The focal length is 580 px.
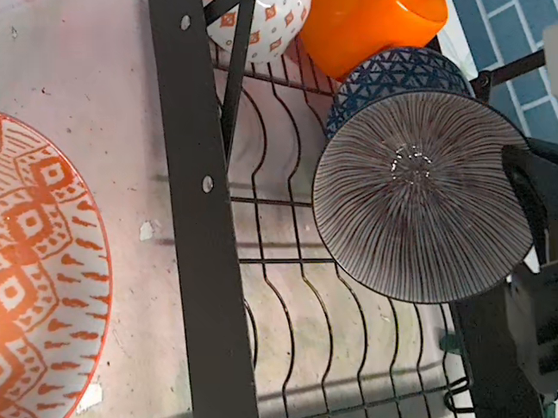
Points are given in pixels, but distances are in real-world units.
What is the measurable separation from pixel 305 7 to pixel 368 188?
138 mm

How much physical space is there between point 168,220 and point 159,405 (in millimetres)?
101

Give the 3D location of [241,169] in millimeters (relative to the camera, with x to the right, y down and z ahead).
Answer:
(-30, -26, 422)

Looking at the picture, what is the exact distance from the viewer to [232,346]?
0.293m

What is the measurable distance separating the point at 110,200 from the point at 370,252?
15.5 centimetres

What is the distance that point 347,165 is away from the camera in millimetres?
356

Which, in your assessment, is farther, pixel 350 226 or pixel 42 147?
pixel 350 226

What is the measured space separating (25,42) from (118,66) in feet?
0.212

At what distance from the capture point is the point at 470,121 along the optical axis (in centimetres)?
33.0

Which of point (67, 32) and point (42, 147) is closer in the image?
point (42, 147)

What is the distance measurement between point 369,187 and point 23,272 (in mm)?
207

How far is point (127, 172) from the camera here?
0.350m

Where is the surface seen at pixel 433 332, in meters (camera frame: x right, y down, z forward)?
(0.122, 0.093, 0.528)

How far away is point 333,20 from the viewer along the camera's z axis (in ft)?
1.481

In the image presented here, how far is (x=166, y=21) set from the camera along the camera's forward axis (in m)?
0.350

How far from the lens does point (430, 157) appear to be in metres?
0.354

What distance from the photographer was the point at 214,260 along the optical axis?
30.5 centimetres

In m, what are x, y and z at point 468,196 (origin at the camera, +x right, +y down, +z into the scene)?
(0.102, -0.008, 0.352)

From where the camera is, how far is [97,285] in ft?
0.755

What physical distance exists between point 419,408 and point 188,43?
1.046ft
